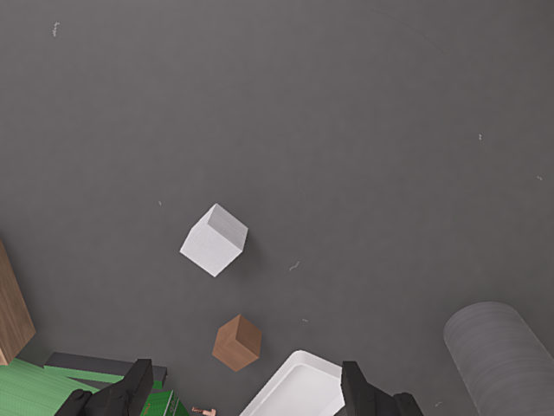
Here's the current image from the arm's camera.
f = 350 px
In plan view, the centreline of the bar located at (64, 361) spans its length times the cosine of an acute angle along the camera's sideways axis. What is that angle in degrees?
~8°

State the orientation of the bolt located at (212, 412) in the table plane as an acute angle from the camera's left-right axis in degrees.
~22°

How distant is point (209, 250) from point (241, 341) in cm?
~7.2 cm

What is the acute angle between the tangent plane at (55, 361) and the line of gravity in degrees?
~1°

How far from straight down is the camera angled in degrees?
~27°

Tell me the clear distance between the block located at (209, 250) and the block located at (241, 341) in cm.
~5.0 cm

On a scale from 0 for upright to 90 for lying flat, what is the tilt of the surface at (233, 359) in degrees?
~90°

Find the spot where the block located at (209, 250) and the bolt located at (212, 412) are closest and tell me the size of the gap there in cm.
~15.0 cm

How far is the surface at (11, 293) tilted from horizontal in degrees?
~90°

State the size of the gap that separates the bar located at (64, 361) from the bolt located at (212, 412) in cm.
~3.7 cm

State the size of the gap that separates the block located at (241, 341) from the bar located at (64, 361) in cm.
~5.9 cm

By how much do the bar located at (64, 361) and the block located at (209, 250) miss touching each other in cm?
~11.6 cm

